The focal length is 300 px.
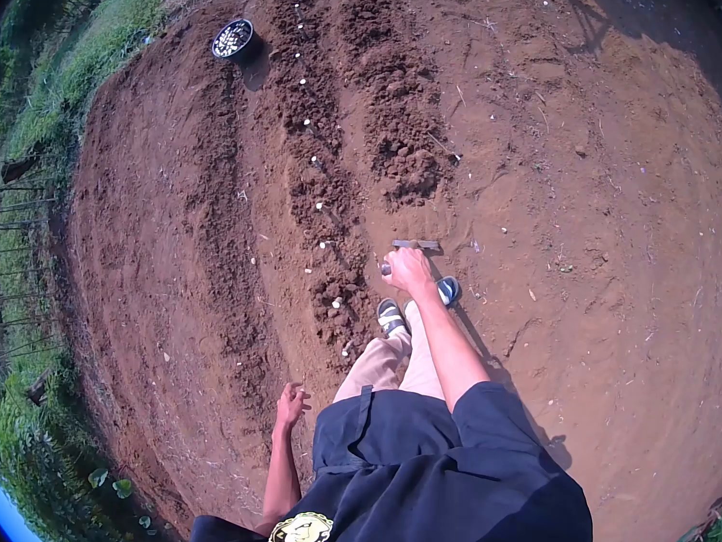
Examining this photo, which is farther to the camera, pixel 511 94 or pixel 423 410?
pixel 511 94

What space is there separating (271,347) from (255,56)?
1.881 metres

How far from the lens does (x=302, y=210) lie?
1375mm

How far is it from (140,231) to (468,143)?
7.122 feet

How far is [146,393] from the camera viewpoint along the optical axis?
1886 mm

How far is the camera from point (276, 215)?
5.007 ft

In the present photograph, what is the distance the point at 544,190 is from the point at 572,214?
0.184 metres

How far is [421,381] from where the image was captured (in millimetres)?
643

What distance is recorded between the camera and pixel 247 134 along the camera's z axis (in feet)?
5.189

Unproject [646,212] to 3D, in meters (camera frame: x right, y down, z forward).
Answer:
(1.753, -0.354, 1.144)

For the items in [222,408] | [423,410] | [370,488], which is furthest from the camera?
[222,408]

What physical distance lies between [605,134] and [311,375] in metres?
2.253

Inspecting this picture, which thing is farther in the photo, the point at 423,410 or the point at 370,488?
the point at 423,410

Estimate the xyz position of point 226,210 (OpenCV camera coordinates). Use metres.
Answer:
(-0.783, -0.349, 1.563)

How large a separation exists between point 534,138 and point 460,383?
1336 mm

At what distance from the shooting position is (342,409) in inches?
22.84

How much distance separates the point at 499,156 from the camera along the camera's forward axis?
1177 mm

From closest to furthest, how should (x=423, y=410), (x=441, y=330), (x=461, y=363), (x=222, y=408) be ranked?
1. (x=461, y=363)
2. (x=441, y=330)
3. (x=423, y=410)
4. (x=222, y=408)

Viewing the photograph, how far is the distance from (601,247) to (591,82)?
111.2 centimetres

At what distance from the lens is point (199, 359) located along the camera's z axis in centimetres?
164.1

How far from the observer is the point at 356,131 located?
1306mm

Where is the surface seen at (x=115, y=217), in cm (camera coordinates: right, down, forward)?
(-198.2, -41.4, 173.7)
